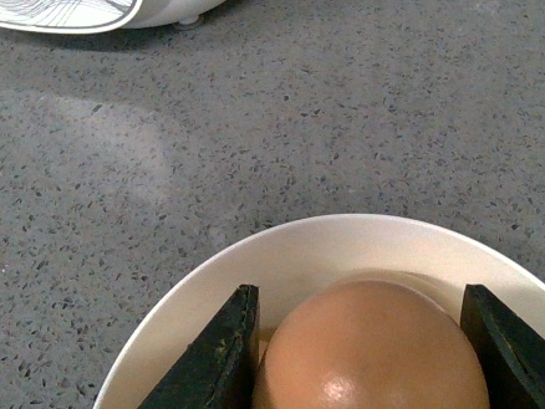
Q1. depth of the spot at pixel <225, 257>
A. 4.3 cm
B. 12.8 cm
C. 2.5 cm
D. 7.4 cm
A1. B. 12.8 cm

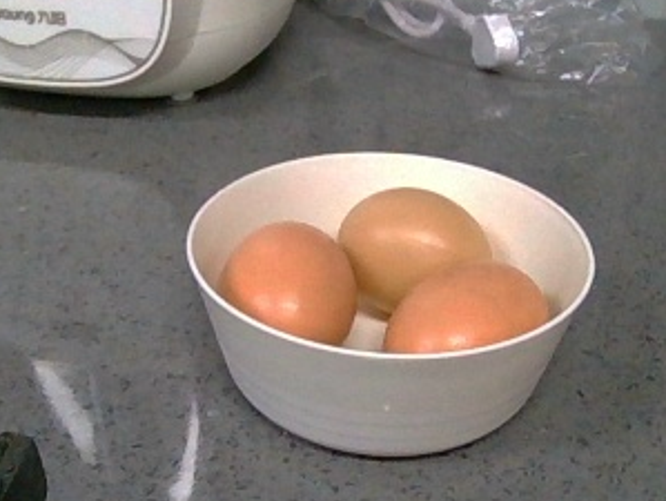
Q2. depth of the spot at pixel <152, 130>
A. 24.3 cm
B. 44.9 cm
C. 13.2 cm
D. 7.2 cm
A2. B. 44.9 cm

